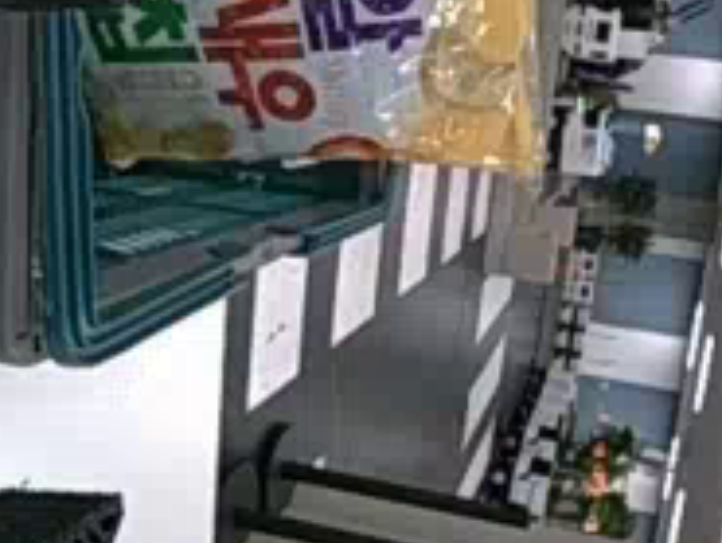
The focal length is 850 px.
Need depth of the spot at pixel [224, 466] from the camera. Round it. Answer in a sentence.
From the viewpoint of this photo, the spot at pixel [224, 466] is 2.6 m away.

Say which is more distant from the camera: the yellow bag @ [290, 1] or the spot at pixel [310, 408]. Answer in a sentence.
Between the yellow bag @ [290, 1] and the spot at pixel [310, 408], the one lying at greater depth is the spot at pixel [310, 408].

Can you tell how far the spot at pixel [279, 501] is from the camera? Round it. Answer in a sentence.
The z-distance from the camera to the spot at pixel [279, 501] is 3.0 m.

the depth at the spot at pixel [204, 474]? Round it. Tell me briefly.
The depth of the spot at pixel [204, 474] is 0.7 m.

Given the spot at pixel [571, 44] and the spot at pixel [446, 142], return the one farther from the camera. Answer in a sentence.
Checking the spot at pixel [571, 44] against the spot at pixel [446, 142], the farther from the camera turns out to be the spot at pixel [571, 44].

